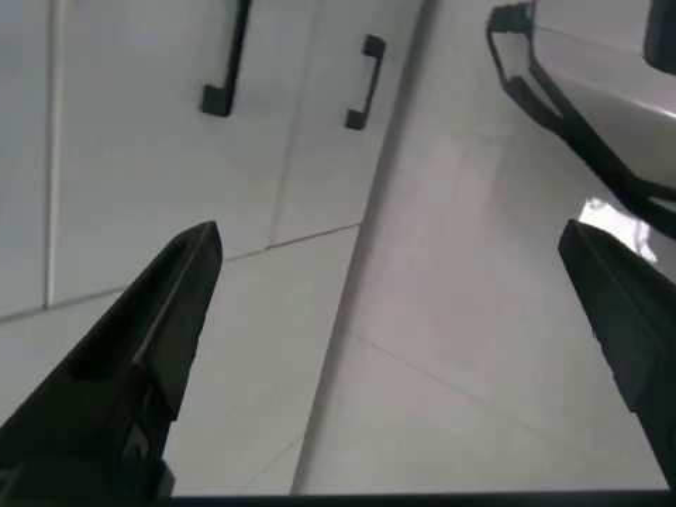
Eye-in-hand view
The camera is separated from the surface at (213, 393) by 52 cm.
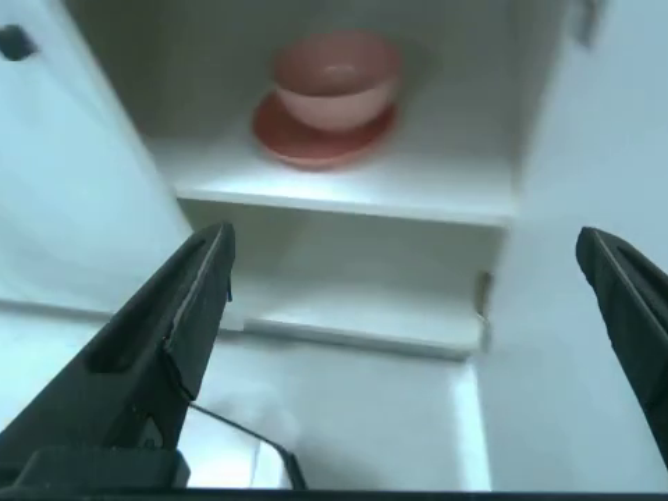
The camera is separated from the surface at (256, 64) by 67 cm.
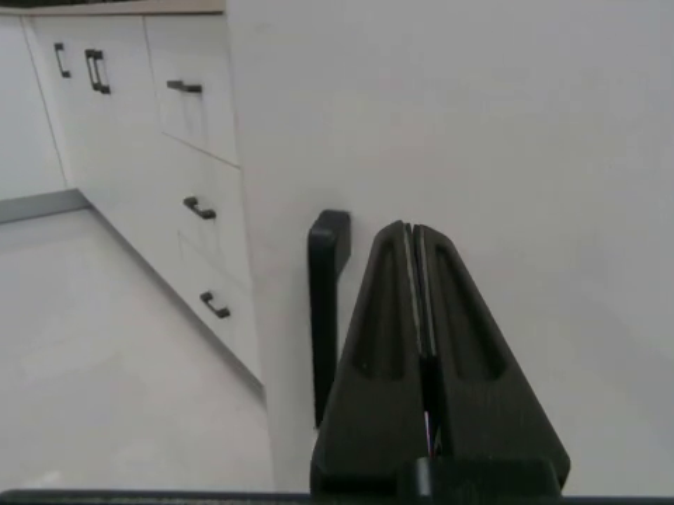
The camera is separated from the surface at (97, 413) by 107 cm.
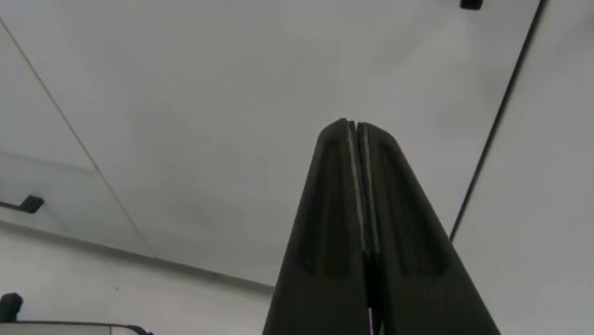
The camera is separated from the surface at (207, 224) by 59 cm.
